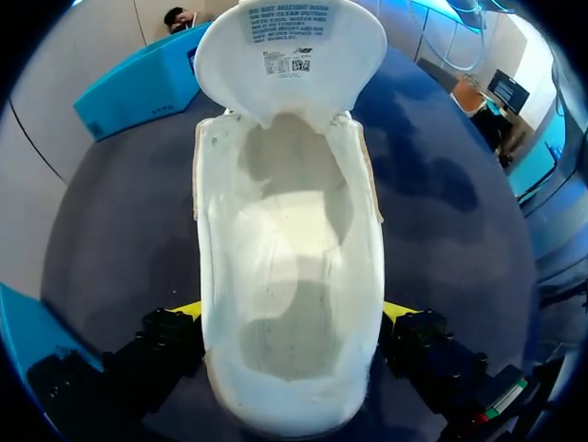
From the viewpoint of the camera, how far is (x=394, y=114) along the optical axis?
27.3 centimetres

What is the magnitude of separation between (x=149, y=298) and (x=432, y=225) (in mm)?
303

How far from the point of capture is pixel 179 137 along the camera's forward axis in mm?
250

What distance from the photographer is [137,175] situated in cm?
22.0

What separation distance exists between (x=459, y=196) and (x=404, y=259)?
0.461ft

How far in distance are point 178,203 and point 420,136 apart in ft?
1.15

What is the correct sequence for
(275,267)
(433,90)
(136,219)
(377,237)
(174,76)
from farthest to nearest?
(433,90) > (174,76) > (136,219) > (275,267) > (377,237)

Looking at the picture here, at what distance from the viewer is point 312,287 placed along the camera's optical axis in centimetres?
13.5

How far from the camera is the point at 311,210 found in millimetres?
156

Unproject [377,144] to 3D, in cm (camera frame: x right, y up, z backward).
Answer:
(10.9, 10.0, -23.4)

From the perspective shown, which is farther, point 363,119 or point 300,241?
point 363,119

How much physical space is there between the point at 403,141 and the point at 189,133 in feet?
1.03

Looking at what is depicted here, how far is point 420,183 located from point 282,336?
221mm

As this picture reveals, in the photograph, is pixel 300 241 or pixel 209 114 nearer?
pixel 300 241

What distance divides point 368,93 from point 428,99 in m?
0.18

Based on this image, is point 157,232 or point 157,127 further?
point 157,127

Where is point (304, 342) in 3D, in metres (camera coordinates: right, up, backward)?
(0.007, -0.082, -0.118)

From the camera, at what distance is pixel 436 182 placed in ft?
0.68

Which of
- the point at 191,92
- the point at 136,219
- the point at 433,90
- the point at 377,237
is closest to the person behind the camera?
the point at 377,237

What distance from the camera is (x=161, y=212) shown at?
19.1cm

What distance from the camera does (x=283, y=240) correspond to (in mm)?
150

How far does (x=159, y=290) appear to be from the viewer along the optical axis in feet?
0.50

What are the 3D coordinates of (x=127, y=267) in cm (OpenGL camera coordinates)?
(-18.4, -5.0, -16.2)
